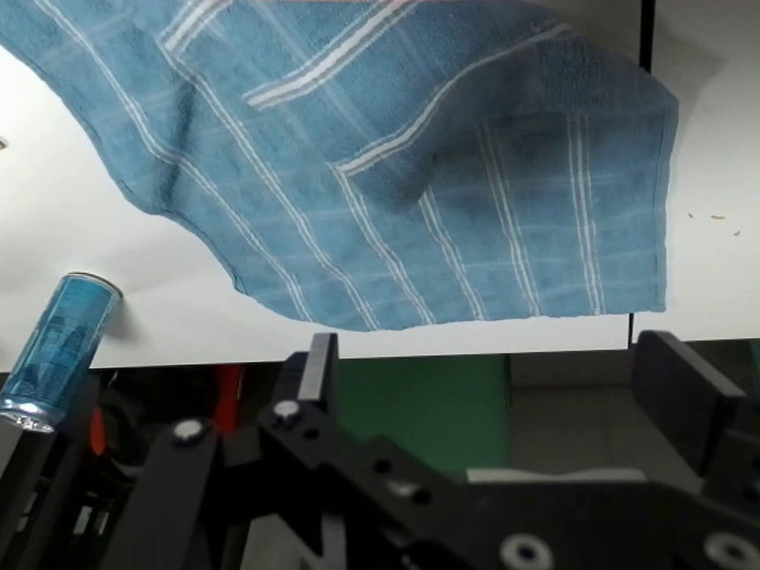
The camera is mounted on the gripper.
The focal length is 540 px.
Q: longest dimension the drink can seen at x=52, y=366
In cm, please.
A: 17.0
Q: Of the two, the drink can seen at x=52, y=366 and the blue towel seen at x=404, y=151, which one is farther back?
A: drink can
